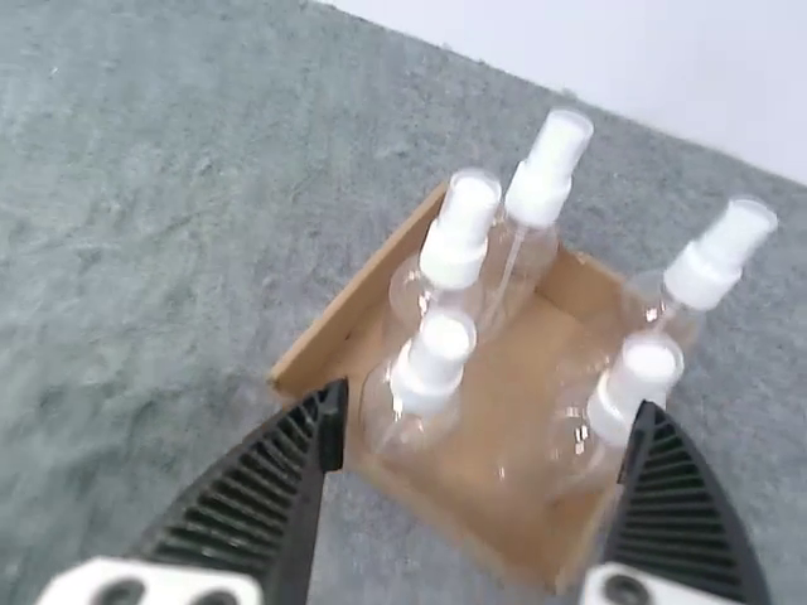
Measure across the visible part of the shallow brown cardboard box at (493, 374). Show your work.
True span ≈ 18.8 cm
Edge pixels: (403, 502), (579, 254)
Apparent span = √((579 − 403)² + (502 − 254)²) = 304 px
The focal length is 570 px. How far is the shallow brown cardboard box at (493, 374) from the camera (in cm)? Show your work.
Distance = focal length × true span ÷ apparent span = 570 × 18.8 ÷ 304 = 35.2 cm
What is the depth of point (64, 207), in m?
0.381
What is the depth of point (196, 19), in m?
0.502
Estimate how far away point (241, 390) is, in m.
0.329
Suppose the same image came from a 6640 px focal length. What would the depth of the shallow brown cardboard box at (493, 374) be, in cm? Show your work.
Distance = focal length × true span ÷ apparent span = 6640 × 18.8 ÷ 304 = 410.6 cm
